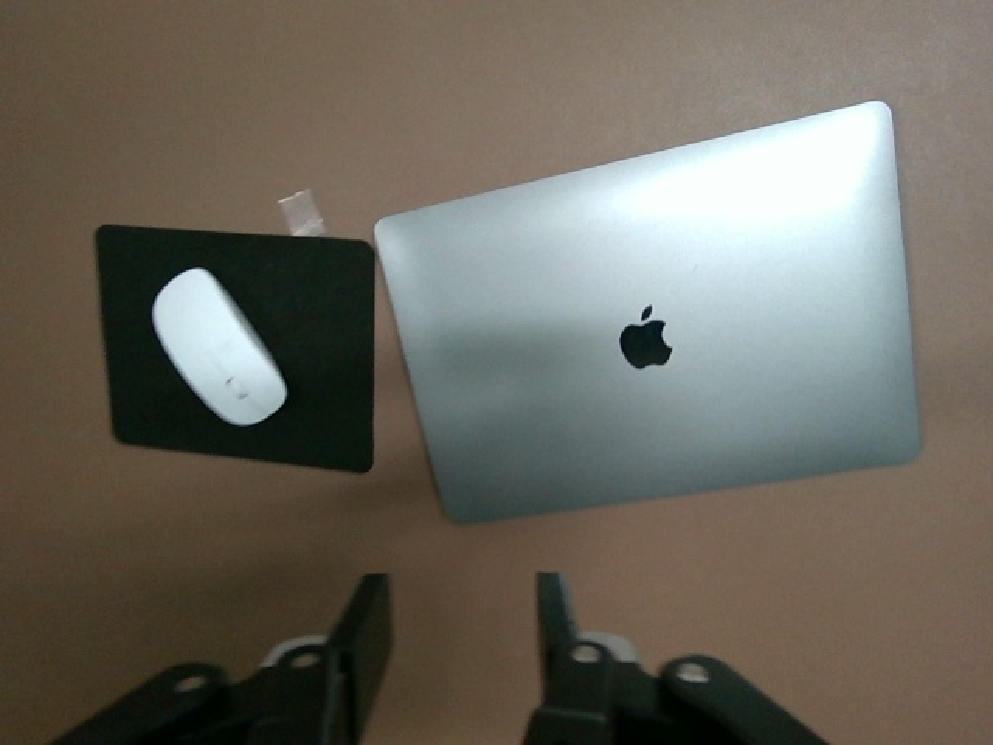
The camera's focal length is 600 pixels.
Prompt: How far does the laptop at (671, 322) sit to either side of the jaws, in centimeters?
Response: Right: 11.3 cm.

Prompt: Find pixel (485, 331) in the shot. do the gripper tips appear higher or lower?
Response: Lower.

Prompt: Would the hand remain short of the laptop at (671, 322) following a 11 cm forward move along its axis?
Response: Yes.

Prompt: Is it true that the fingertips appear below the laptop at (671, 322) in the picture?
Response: Yes.

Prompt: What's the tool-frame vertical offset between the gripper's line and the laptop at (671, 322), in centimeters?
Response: Up: 7.9 cm.

